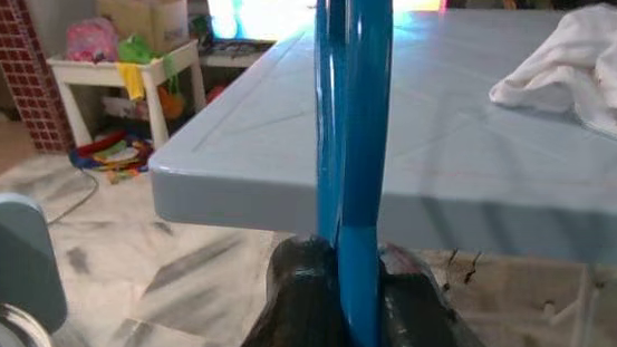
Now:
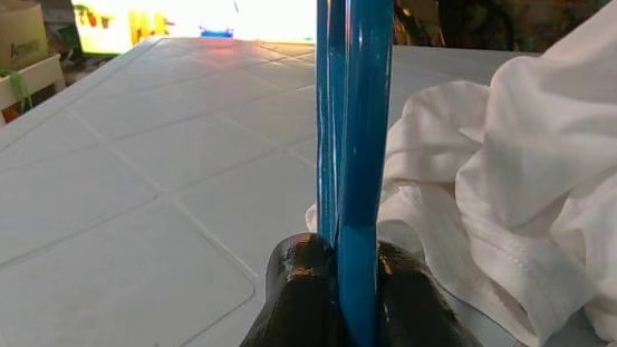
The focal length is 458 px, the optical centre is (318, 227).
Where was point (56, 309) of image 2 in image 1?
hidden
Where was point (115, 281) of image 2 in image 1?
hidden
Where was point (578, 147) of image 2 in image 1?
out of view
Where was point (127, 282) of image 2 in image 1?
hidden
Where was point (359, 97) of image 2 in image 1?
on the gripper
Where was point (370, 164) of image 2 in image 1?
on the gripper
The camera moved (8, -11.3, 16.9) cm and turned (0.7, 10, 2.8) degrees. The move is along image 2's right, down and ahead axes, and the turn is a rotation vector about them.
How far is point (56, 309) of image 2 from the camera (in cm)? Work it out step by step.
Match in image 1: hidden, so can't triangulate
Estimated depth ≈ 21.4 cm
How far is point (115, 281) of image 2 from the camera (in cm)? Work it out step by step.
Match in image 1: hidden, so can't triangulate
Estimated depth ≈ 23.2 cm
